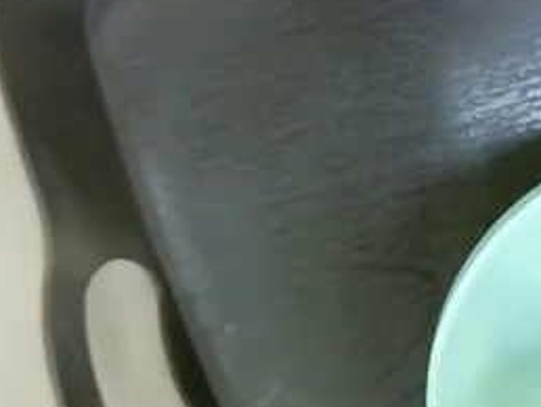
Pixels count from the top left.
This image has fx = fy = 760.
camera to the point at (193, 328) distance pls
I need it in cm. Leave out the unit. 21.9
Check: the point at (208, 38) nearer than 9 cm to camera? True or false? false
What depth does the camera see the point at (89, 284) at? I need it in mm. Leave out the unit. 220
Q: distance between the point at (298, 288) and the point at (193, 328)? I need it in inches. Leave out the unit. 1.3
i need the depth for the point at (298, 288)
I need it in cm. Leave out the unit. 21.2
